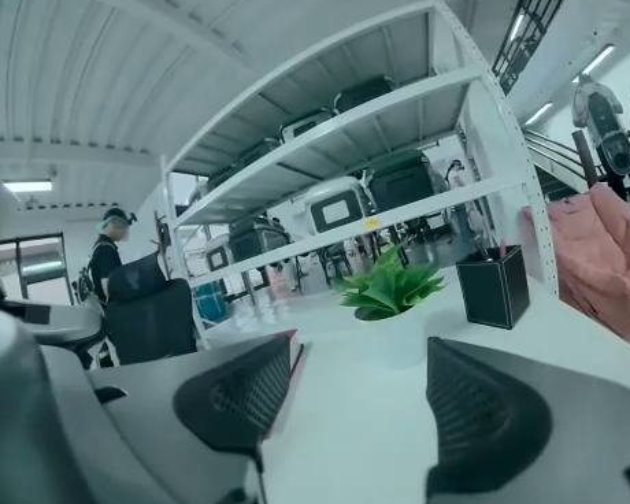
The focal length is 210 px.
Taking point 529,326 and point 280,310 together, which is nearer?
point 529,326

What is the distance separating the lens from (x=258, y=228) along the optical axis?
1265 millimetres

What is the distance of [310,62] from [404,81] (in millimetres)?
698

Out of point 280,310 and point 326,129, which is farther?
point 280,310

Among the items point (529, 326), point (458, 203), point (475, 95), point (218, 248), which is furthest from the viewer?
point (218, 248)

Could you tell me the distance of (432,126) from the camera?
3.070 feet

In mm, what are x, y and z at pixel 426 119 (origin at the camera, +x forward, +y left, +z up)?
(844, -554, 686)

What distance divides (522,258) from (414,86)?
2.345ft

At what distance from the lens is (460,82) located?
1.651 ft

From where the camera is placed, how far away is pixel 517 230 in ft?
2.578

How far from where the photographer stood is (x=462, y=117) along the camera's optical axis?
0.842 m

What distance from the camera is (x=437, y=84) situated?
0.535m

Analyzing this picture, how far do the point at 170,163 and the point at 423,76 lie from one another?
1935 mm

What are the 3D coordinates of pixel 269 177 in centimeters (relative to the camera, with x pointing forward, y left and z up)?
(114.5, 27.0, 42.0)

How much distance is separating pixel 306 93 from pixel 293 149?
544 millimetres

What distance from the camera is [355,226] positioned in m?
0.771

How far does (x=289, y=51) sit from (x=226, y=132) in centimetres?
118.0

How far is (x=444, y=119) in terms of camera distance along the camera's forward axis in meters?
0.856

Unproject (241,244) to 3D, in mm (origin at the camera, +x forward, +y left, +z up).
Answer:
(1324, 470, 45)

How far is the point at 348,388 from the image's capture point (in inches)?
11.79

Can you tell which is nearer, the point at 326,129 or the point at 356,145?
the point at 326,129

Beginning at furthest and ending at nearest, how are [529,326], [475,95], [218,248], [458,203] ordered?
[218,248] → [475,95] → [458,203] → [529,326]

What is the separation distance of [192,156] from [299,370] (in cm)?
163.3
